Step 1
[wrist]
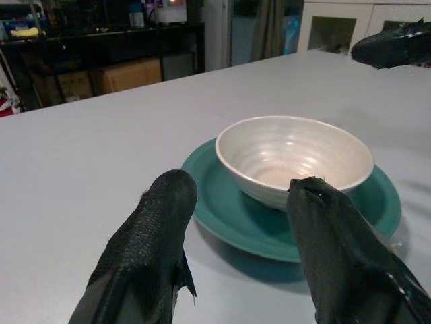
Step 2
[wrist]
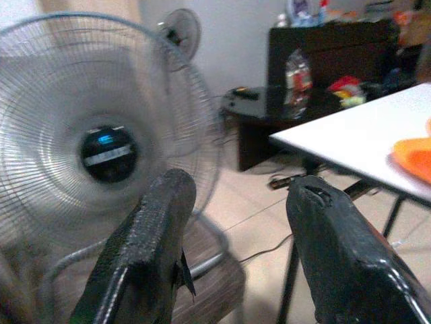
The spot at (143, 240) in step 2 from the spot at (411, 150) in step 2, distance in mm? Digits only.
498
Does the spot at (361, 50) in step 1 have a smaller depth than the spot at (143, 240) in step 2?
No.
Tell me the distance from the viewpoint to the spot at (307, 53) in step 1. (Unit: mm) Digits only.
964
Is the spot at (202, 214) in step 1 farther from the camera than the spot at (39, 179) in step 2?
No.
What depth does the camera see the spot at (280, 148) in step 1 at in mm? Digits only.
303
